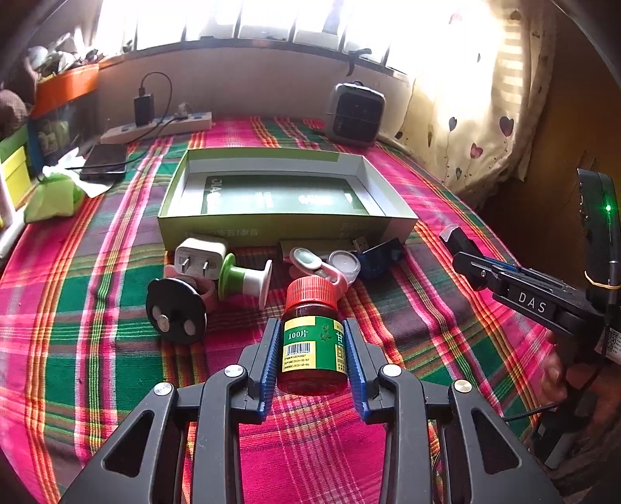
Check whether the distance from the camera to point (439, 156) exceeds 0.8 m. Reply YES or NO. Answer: NO
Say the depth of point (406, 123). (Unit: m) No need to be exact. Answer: 0.59 m, roughly.
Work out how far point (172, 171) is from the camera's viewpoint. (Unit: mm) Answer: It's about 270 mm away.
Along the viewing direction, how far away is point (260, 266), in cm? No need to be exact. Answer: Point (260, 266) sits about 19 cm away.
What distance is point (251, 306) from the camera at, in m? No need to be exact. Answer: The camera is 0.16 m from point (251, 306).
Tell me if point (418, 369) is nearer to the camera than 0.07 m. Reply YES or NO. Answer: NO
